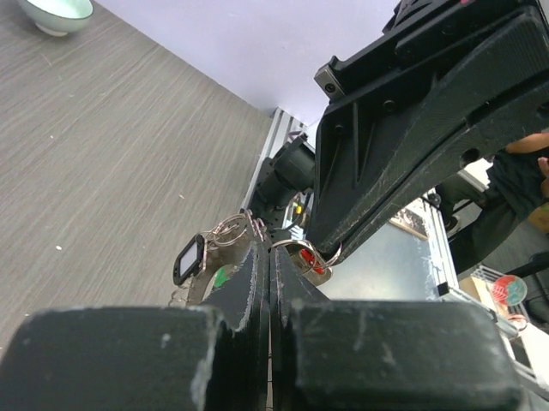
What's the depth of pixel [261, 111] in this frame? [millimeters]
787 millimeters

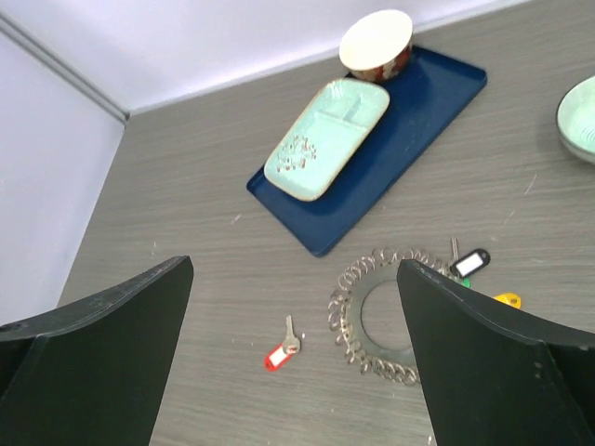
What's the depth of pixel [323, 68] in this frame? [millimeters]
676 millimeters

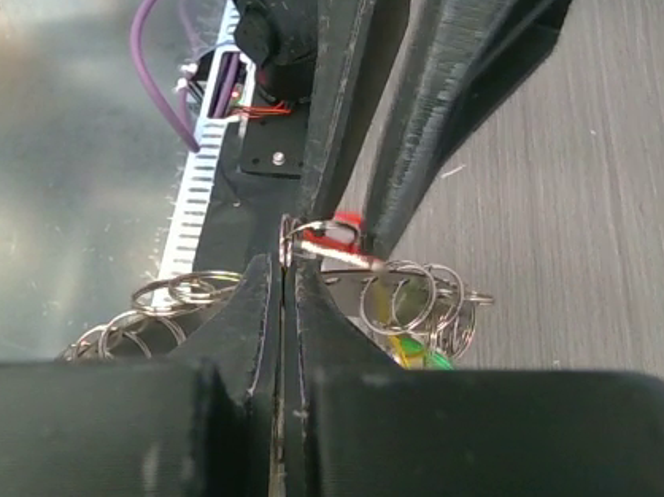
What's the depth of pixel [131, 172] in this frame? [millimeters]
528 millimeters

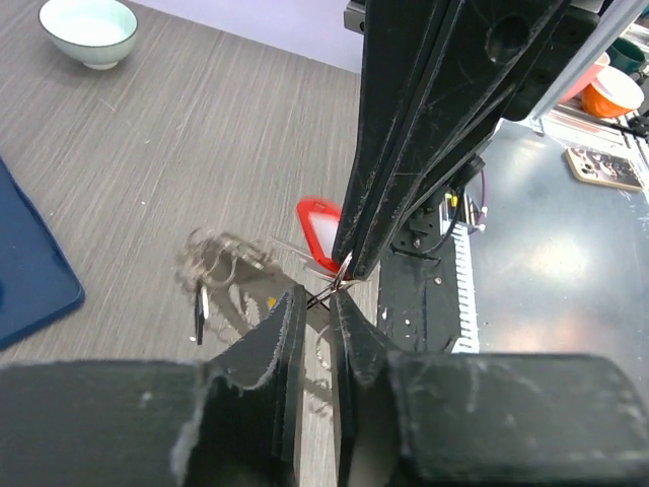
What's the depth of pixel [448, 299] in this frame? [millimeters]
486 millimeters

